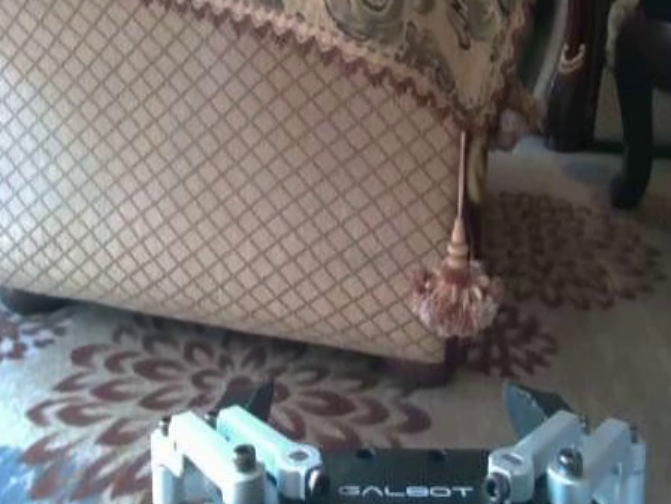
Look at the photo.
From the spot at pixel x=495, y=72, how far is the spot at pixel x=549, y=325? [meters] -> Approx. 0.543 meters
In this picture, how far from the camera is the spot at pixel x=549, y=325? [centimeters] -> Approx. 88.2 centimeters
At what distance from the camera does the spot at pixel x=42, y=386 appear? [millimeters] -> Approx. 761 millimeters
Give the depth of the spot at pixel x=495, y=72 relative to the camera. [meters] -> Approx. 0.456 meters
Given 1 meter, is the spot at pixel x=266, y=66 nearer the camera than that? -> Yes
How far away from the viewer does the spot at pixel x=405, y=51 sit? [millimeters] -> Approx. 427 millimeters
